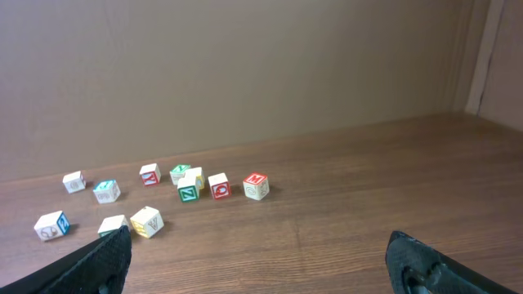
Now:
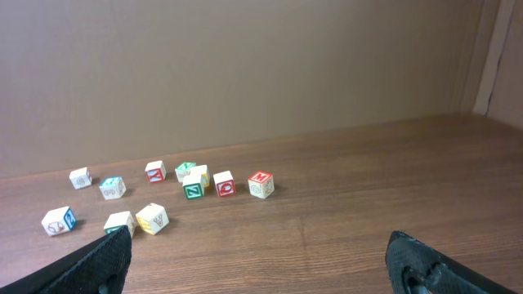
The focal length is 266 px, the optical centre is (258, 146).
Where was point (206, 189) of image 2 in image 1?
[201, 191]
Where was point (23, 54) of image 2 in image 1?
[14, 57]
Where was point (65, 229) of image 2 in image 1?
[59, 233]
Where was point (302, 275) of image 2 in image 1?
[297, 276]
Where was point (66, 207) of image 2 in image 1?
[59, 212]
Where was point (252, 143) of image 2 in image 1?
[247, 145]
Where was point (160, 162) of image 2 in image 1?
[154, 165]
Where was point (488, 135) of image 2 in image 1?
[479, 135]
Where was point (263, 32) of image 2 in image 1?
[257, 34]
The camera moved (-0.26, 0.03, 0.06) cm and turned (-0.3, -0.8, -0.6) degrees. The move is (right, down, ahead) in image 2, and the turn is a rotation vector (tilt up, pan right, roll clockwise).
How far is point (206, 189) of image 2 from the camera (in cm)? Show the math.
Same point in image 1: (201, 191)
Lens distortion: small
Without the rotation = (201, 191) rotated by (0.3, 0.8, 0.6) degrees = (204, 189)
Disparity in x = 204 − 206 = -2 px, too small to triangulate
Depth ≈ 47.0 cm
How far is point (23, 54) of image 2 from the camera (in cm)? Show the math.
Same point in image 1: (14, 57)
Lens distortion: small
Without the rotation = (14, 57) rotated by (0.3, 0.8, 0.6) degrees = (21, 54)
Disparity in x = 21 − 23 = -2 px, too small to triangulate
Depth ≈ 53.2 cm
